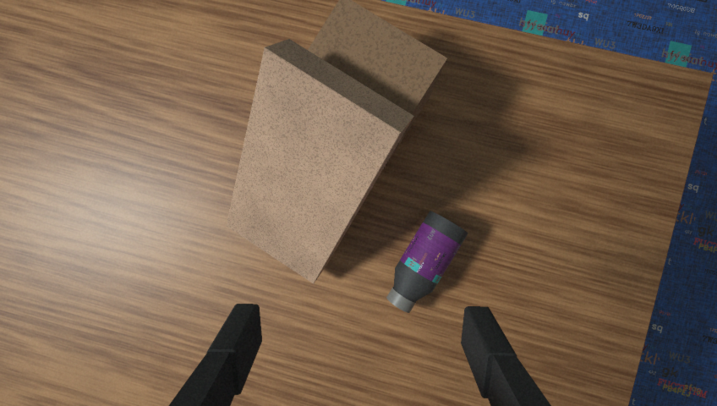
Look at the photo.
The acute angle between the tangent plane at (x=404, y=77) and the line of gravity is 90°.
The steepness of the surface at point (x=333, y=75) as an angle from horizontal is 50°.
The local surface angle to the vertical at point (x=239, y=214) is 50°.
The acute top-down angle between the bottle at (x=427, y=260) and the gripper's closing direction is 59°.
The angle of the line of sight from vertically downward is 3°.
